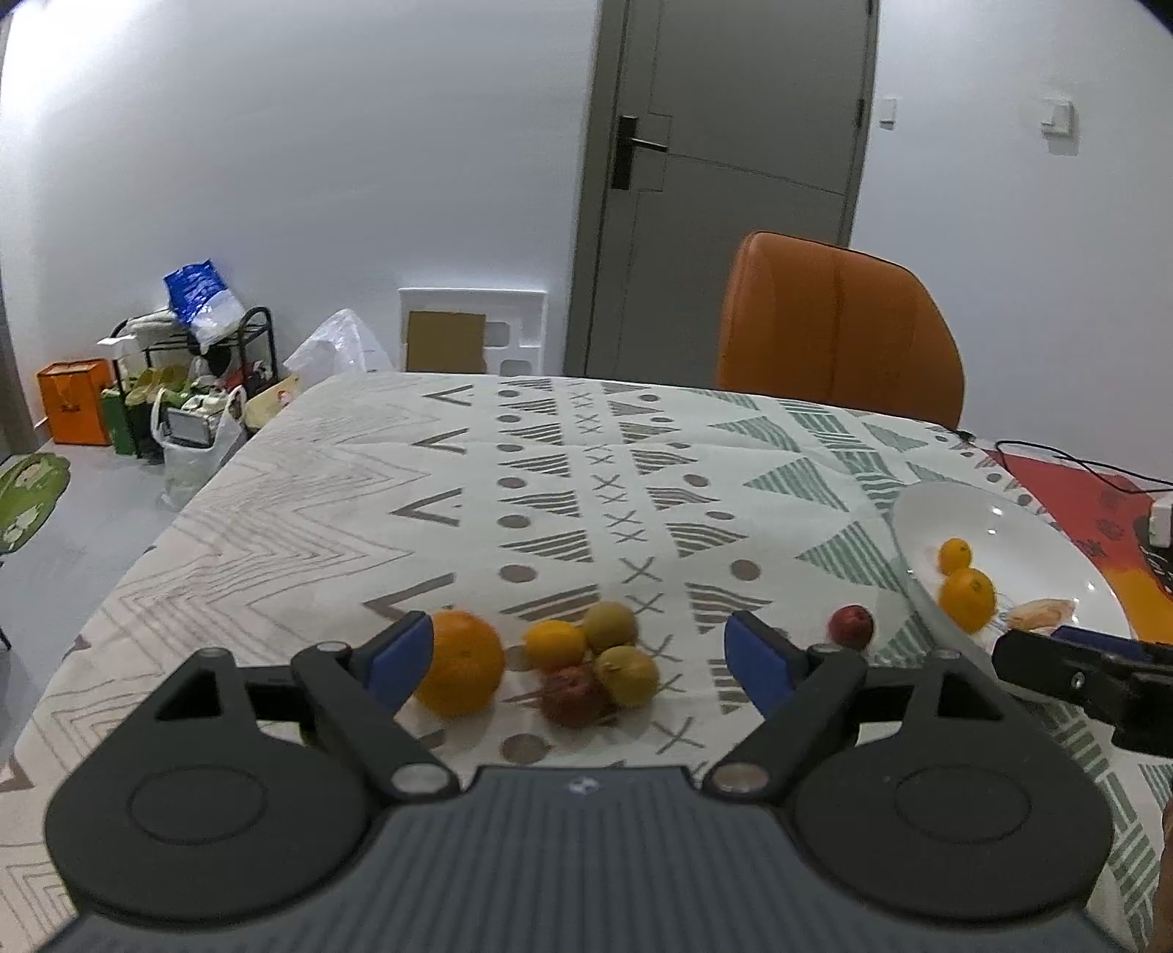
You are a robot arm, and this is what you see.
required jaw opening for the small fruit at (629, 673):
0.023 m.
range to the rack at (258, 319):
1.529 m.
range the plate at (1028, 561) to the red fruit at (849, 627):
0.209 m.
proximity winner the red fruit at (849, 627) vs the plate at (1028, 561):
The red fruit.
